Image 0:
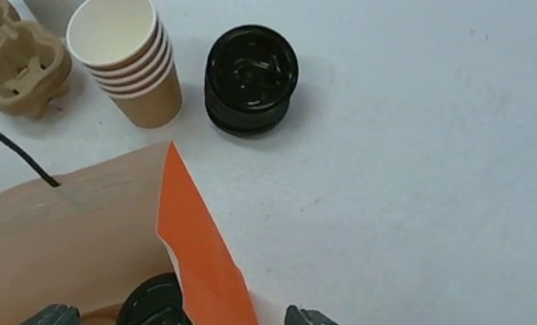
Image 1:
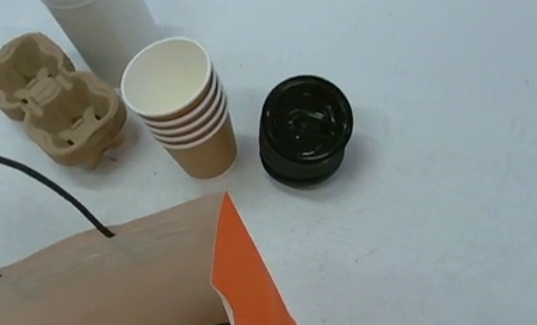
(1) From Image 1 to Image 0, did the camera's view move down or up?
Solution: down
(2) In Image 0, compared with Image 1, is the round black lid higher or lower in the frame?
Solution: higher
